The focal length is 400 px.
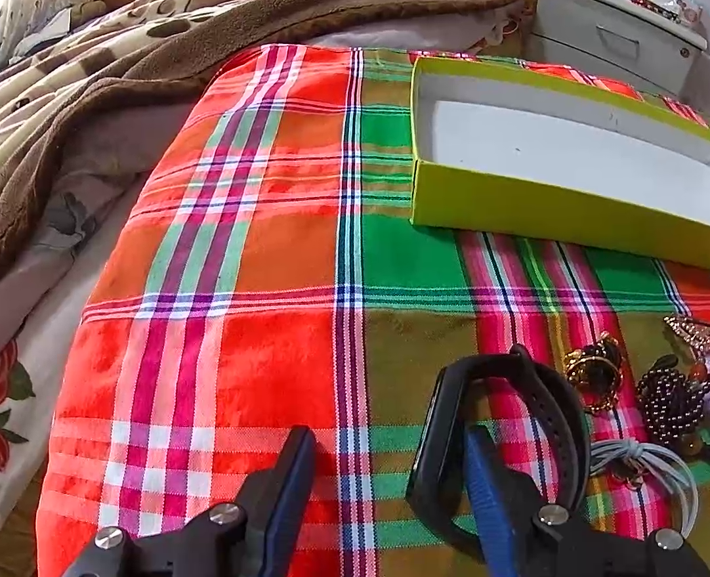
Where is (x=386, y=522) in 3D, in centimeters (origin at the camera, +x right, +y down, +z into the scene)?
(0.8, 6.9, 10.5)

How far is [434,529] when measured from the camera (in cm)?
9.5

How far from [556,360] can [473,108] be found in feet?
0.642

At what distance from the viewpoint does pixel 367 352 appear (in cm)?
13.9

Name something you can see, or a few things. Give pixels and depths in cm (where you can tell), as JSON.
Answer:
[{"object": "black band", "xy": [531, 400]}, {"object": "brown blanket", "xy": [65, 79]}, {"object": "yellow-green tray", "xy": [597, 223], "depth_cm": 16.0}, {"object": "plaid cloth", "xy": [275, 289], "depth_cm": 15.7}, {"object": "grey tie", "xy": [649, 466]}]

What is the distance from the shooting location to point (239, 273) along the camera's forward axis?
0.538ft

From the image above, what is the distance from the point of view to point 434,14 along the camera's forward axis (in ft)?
1.708

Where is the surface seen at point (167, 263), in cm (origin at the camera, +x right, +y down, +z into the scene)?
(-8.5, -1.3, 17.0)

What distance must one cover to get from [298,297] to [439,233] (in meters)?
0.071

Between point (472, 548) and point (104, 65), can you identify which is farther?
point (104, 65)

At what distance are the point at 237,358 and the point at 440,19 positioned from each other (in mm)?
633

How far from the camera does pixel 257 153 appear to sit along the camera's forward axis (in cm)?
22.2

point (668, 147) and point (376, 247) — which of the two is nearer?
point (376, 247)

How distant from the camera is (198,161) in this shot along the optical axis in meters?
0.220

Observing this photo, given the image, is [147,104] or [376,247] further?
[147,104]

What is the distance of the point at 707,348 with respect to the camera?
0.127 m

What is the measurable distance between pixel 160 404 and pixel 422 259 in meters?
0.118

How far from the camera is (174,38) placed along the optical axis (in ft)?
1.258
